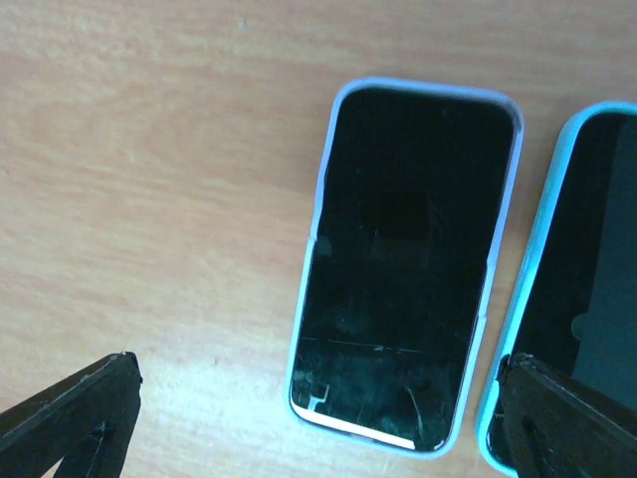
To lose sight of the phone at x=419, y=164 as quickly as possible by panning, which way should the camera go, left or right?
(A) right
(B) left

B

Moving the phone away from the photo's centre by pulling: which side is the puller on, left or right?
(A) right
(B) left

A

